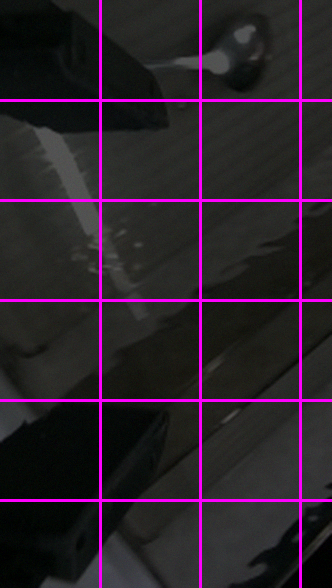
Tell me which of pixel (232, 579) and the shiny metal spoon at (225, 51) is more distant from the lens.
pixel (232, 579)

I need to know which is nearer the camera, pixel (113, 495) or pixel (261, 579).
pixel (113, 495)

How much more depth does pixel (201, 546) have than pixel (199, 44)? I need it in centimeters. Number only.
12.3

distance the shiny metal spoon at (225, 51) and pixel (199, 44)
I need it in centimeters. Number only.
1.3

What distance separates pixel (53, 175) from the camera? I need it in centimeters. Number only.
22.4

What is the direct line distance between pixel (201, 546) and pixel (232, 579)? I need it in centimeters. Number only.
2.8

